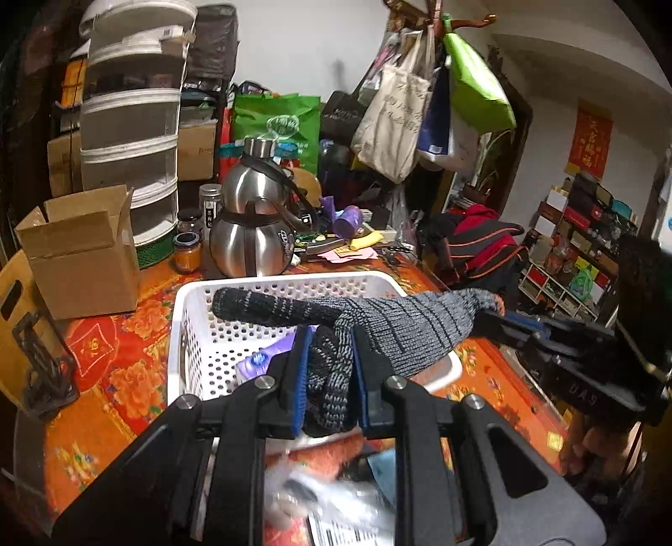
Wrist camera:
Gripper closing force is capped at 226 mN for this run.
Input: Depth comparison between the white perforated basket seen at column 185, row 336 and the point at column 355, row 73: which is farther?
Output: Probably the point at column 355, row 73.
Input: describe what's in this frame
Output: A black gripper holds a dark grey knitted item over a white plastic basket on a cluttered table, with a metal flask, a cardboard box, stacked drawers and hanging bags behind.
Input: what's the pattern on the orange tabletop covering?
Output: It has a floral pattern.
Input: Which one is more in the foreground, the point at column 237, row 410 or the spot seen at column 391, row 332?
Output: The point at column 237, row 410.
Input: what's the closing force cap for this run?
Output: The closing force is capped at 226 mN.
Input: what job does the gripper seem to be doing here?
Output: Handling a knitted item over a basket
